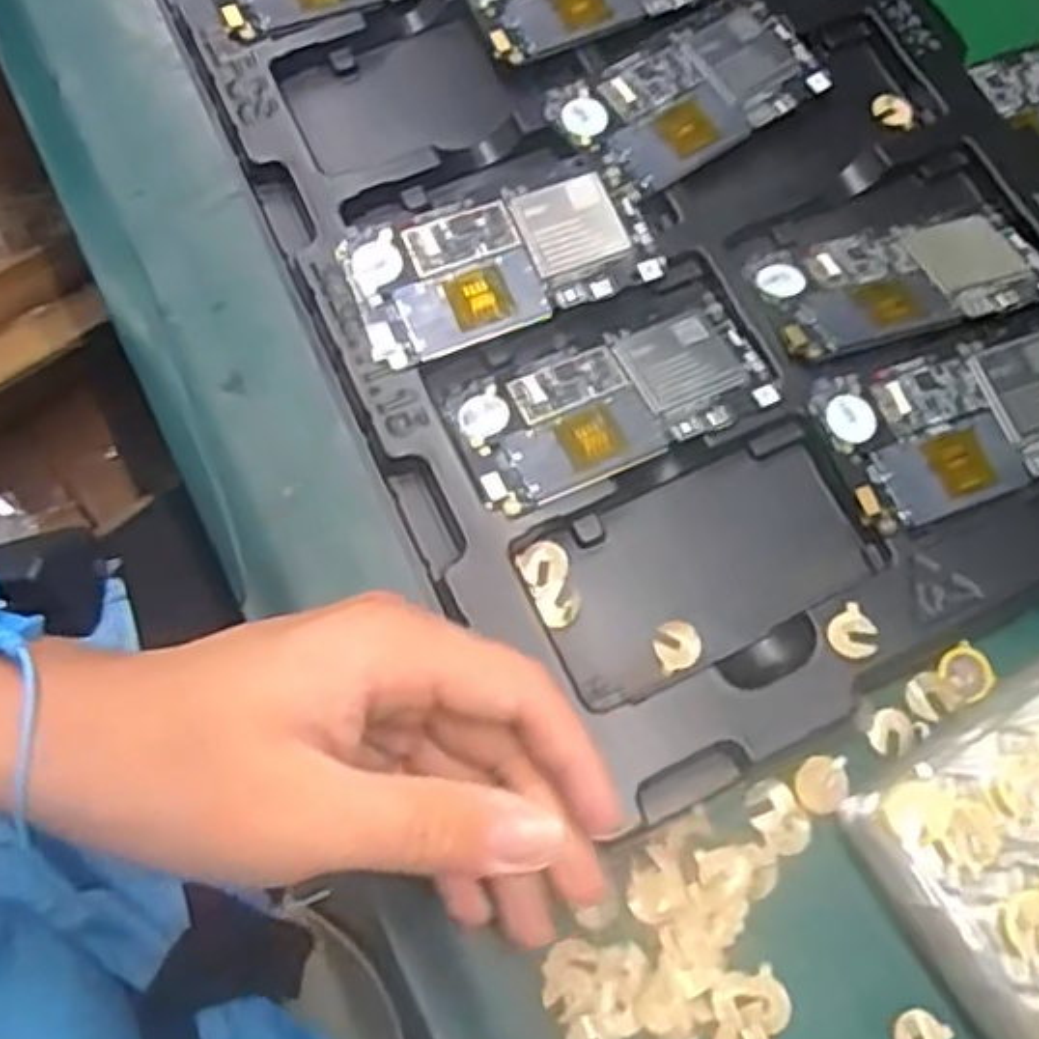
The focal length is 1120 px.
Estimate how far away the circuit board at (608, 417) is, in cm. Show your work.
Edge pixels: (460, 460), (753, 350)
Actual size ≈ 12.6 cm
Apparent size = sqrt((753 - 460)^2 + (460 - 350)^2) = 313 px
Distance = focal length * actual size / apparent size = 1120 * 12.6 / 313 = 45.1 cm
